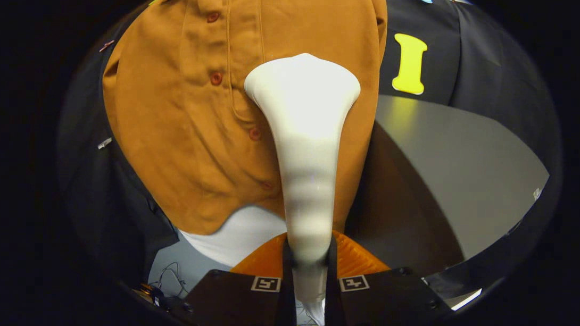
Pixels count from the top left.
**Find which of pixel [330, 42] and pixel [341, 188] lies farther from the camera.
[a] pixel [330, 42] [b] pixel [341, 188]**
b

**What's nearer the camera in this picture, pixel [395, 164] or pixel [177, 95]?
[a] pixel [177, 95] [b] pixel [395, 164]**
b

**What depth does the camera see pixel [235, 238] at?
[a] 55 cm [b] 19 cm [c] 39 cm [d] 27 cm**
d

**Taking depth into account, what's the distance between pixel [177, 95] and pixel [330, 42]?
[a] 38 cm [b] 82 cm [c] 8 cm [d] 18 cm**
d

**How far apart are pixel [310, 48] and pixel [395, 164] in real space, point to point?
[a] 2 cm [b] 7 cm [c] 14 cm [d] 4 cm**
c

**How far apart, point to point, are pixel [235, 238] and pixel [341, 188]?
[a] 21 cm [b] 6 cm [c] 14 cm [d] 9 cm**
a

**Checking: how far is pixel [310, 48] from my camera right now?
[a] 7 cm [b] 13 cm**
b

